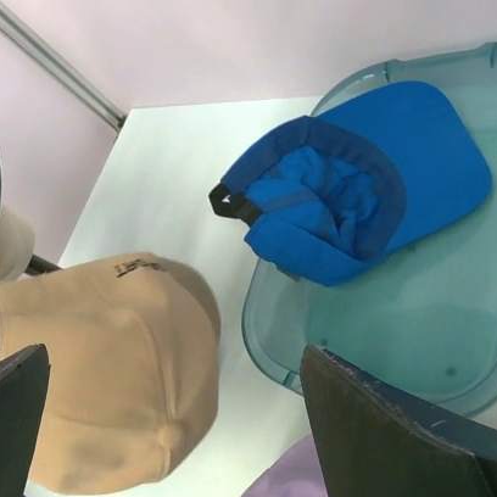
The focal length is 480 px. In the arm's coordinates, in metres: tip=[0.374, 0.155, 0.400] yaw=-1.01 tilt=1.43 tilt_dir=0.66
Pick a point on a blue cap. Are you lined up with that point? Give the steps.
Blue cap: pixel (345, 185)
Where the gripper would land, going straight down: (430, 483)
Gap right in the picture: about -0.002 m
Gap up in the picture: about 0.299 m
Picture right, in the arm's axes = (cos(yaw), sin(yaw)) = (cos(-1.01), sin(-1.01)) = (0.532, -0.847)
Picture up, in the arm's axes = (-sin(yaw), cos(yaw)) = (0.847, 0.532)
Move = gap right * picture right + gap up * picture up = -0.002 * (0.532, -0.847) + 0.299 * (0.847, 0.532) = (0.252, 0.161) m
New position = tip + move = (0.374, 0.155) + (0.252, 0.161) = (0.626, 0.316) m
Distance to move = sqrt(0.252^2 + 0.161^2) = 0.299 m
Lined up (within 0.02 m)? 0.299 >= 0.02, so no
